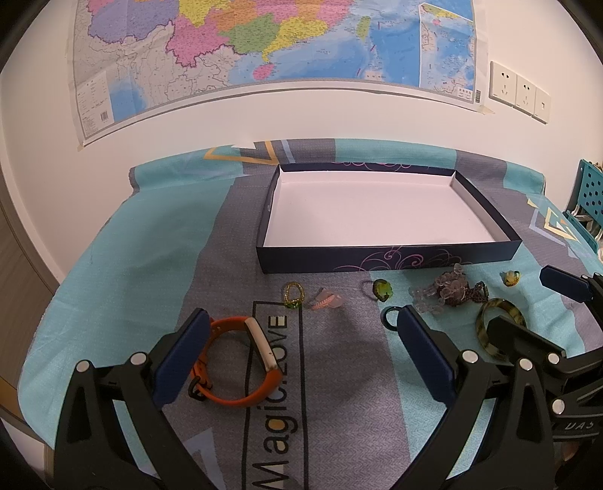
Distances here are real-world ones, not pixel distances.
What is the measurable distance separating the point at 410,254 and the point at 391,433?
0.489 feet

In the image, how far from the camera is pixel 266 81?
32.5cm

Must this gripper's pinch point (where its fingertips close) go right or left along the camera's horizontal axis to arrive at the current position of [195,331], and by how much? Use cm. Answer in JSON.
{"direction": "left", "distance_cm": 4.7}

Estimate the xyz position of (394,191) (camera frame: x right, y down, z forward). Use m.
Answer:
(0.134, -0.076, 0.317)

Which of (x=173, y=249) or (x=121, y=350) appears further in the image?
(x=173, y=249)

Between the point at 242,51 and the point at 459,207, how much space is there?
1.427ft

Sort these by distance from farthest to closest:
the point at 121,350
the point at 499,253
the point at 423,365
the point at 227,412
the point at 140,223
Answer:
the point at 140,223
the point at 499,253
the point at 121,350
the point at 227,412
the point at 423,365

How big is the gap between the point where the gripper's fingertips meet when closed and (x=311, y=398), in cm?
6.6

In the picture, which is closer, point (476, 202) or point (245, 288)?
point (245, 288)

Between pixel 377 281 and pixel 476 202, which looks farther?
pixel 476 202

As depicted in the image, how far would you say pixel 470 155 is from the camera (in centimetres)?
37.4

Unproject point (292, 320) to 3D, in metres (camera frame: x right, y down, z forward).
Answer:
(-0.009, 0.061, 0.175)

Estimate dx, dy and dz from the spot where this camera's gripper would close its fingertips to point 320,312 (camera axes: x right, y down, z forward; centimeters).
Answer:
(1.4, 2.1, 4.9)

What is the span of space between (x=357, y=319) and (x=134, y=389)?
0.158m

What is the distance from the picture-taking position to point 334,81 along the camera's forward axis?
32.4 centimetres

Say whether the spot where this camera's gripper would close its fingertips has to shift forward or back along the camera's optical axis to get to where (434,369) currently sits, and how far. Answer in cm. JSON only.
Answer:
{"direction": "back", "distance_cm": 6.3}

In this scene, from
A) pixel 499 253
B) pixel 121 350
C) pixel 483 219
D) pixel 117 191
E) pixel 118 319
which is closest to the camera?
pixel 121 350

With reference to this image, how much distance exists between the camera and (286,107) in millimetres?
358

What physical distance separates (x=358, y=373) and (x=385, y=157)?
36.8cm

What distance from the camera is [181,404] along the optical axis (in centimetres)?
11.7

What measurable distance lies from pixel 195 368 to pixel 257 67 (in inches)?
16.74

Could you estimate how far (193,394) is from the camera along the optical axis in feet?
0.401

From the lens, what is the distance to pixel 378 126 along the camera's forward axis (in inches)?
14.60

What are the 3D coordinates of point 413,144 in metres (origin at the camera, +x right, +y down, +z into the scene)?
(0.212, -0.188, 0.380)

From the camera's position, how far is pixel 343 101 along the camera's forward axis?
34.7 cm

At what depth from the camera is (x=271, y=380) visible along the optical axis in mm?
122

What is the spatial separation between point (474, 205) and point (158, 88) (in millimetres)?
595
